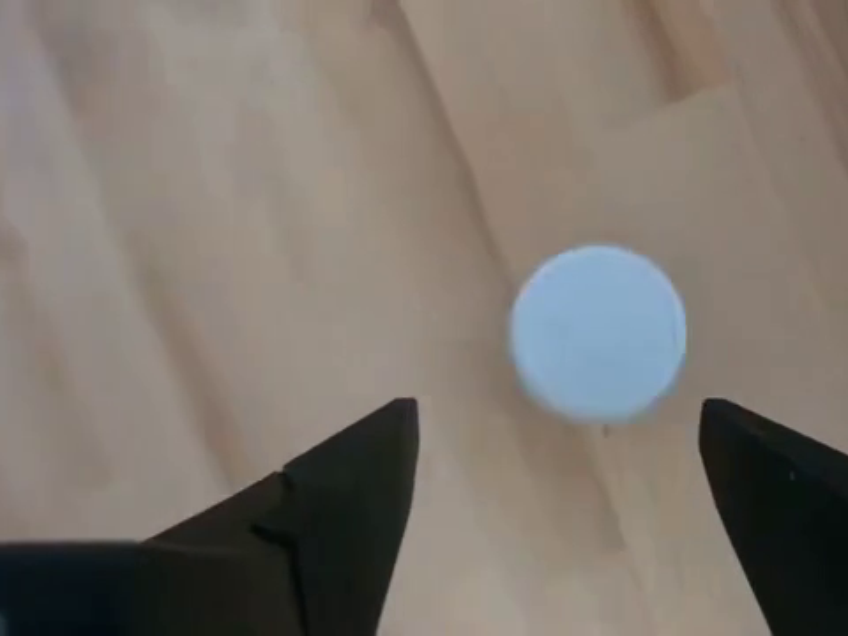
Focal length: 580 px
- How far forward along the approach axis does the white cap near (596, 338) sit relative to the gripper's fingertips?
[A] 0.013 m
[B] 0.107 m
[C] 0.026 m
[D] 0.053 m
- A
